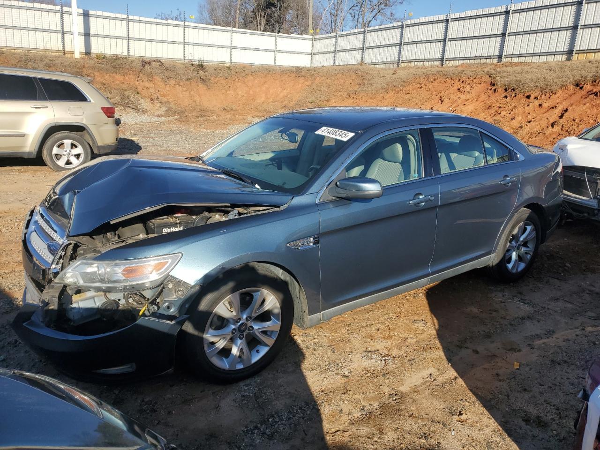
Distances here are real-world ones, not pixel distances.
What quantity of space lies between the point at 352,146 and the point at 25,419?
2.78 metres

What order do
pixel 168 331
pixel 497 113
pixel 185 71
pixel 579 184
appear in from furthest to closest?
pixel 185 71
pixel 497 113
pixel 579 184
pixel 168 331

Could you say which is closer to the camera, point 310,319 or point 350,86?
point 310,319

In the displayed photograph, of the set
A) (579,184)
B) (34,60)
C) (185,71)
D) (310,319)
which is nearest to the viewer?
(310,319)

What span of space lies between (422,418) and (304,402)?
0.75 metres

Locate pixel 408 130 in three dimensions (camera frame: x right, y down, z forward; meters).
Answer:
(0.91, -0.79, 4.05)

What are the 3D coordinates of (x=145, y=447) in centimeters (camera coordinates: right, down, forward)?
(-55, 79, 171)

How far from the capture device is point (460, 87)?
65.3 feet

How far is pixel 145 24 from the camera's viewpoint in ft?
88.5

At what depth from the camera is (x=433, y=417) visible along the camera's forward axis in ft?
9.94

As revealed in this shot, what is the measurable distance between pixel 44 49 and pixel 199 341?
26.9 metres

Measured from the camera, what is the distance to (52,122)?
9.12 m

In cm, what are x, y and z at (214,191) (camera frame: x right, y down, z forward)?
(-59, -23, 332)

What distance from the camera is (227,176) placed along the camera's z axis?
386 centimetres

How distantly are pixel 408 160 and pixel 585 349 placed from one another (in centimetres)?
207

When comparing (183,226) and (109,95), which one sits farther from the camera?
(109,95)

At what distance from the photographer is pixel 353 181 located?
134 inches

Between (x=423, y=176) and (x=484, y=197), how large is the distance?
2.49 ft

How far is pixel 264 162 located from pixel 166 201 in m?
1.26

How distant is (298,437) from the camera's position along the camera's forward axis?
9.20ft

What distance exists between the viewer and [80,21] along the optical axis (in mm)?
25172

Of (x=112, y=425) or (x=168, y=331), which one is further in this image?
(x=168, y=331)

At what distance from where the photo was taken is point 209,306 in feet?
9.52
